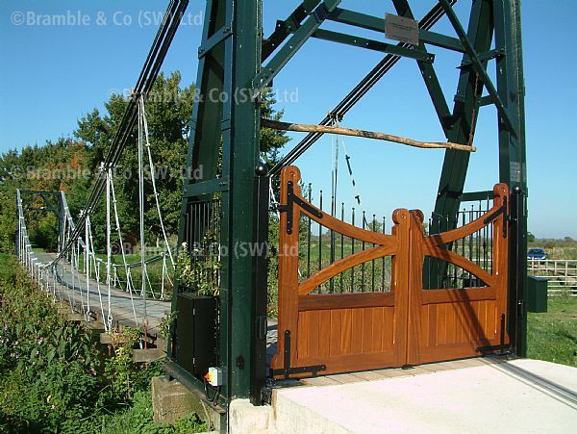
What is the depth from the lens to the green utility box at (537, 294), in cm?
590.2
